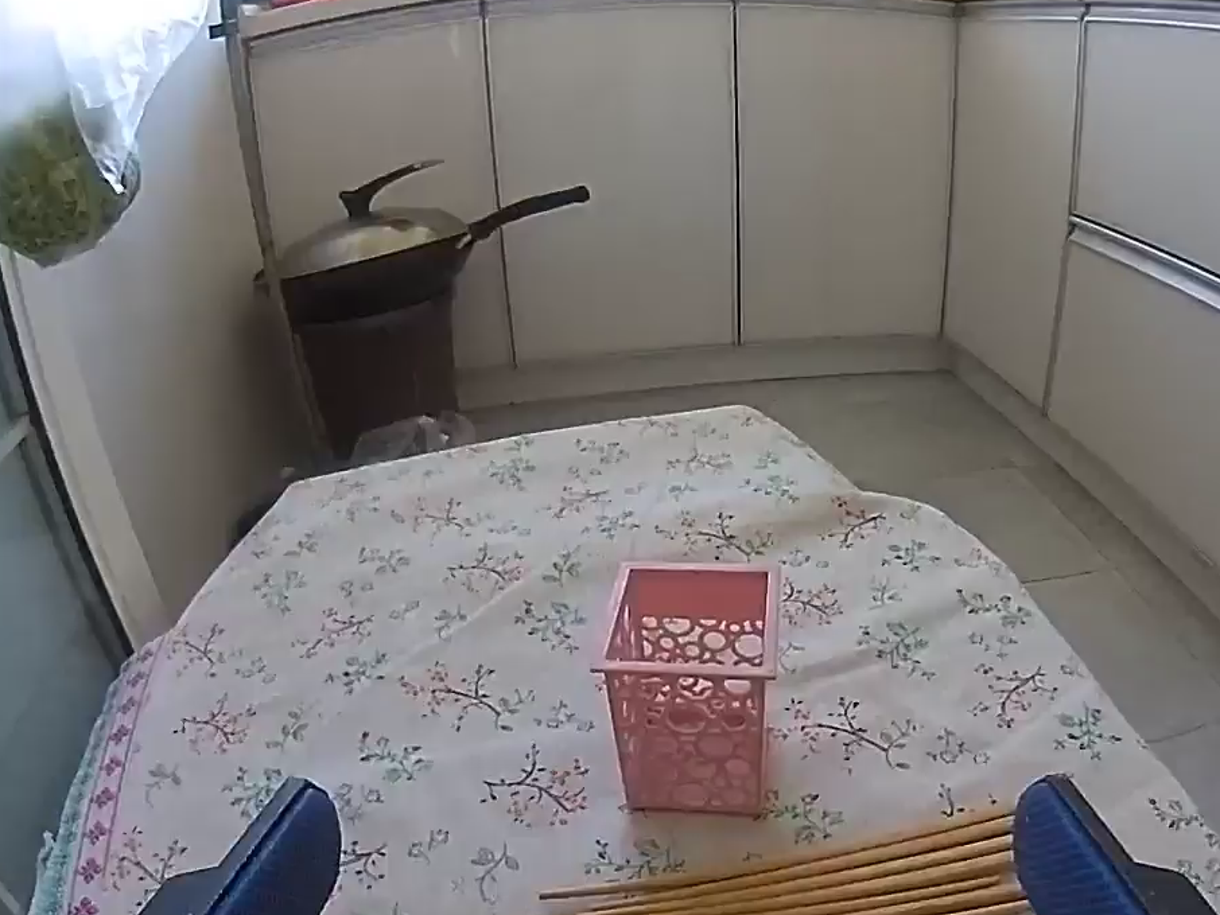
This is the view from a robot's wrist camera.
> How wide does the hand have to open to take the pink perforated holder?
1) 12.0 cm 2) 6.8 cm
2
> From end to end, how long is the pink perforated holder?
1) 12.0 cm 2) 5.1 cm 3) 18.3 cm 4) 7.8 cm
1
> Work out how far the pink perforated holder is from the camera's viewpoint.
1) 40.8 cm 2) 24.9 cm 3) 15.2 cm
1
